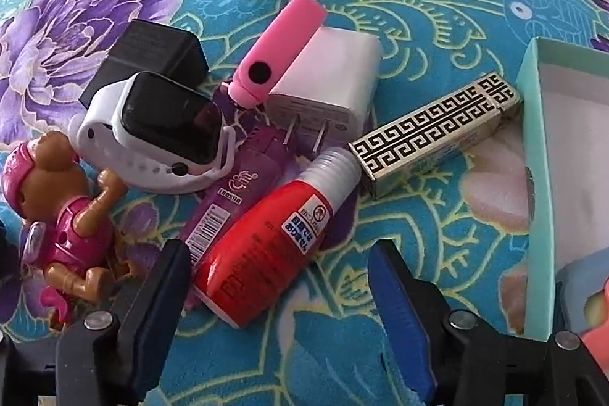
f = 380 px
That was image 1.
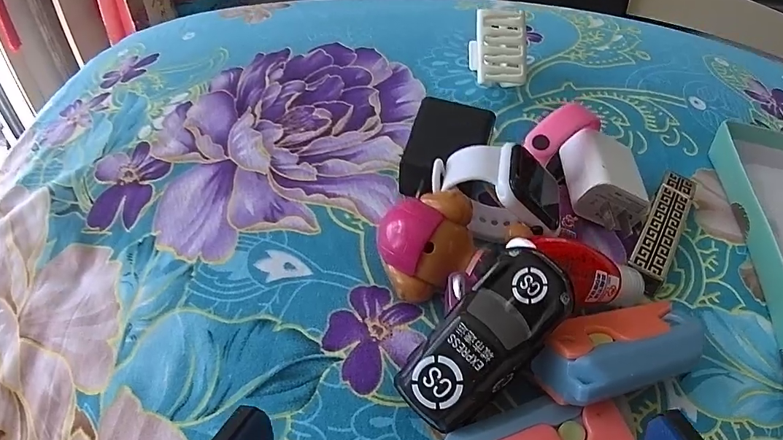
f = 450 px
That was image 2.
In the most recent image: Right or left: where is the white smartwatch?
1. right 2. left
1. right

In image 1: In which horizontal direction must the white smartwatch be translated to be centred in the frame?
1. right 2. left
1. right

